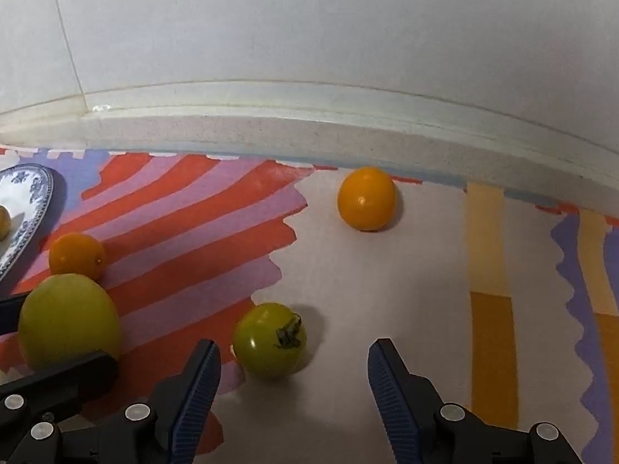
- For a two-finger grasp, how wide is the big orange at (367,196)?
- around 0.032 metres
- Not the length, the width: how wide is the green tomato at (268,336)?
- around 0.028 metres
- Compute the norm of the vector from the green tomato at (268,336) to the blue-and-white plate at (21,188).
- around 0.286 metres
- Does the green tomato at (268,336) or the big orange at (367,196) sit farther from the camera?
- the big orange
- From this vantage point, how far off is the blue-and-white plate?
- around 0.241 metres
